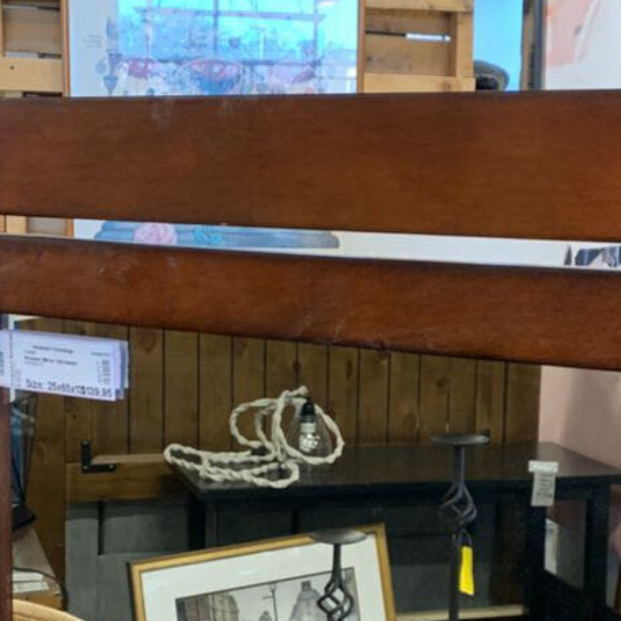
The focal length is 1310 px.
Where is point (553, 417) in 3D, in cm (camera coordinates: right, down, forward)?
(14, 6, 73)

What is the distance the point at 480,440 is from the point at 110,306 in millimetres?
264

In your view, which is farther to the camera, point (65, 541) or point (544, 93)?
point (65, 541)

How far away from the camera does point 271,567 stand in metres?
0.84

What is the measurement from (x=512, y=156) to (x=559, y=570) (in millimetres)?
255

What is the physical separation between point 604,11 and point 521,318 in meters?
1.97

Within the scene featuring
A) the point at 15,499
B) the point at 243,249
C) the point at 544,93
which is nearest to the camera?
the point at 544,93

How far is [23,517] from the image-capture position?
3.10ft

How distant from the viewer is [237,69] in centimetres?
246

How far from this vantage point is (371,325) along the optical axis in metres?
0.75

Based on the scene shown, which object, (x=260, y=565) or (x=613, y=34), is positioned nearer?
(x=260, y=565)

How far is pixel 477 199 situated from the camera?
26.9 inches

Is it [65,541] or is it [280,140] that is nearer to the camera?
[280,140]

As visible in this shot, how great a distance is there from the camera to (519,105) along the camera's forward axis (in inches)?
26.3

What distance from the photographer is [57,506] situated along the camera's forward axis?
92 centimetres

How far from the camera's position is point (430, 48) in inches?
111

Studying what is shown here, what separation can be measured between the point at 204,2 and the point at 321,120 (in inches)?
72.6

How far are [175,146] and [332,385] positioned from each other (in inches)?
6.7

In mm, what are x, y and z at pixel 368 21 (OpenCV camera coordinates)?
(123, -597, 2795)

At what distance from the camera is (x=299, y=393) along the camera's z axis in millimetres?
819

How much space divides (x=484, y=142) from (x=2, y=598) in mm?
513

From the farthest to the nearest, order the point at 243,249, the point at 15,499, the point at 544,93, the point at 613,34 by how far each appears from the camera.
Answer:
the point at 613,34 > the point at 15,499 > the point at 243,249 > the point at 544,93

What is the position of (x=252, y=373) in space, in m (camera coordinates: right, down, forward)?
(-0.04, 0.04, 0.83)
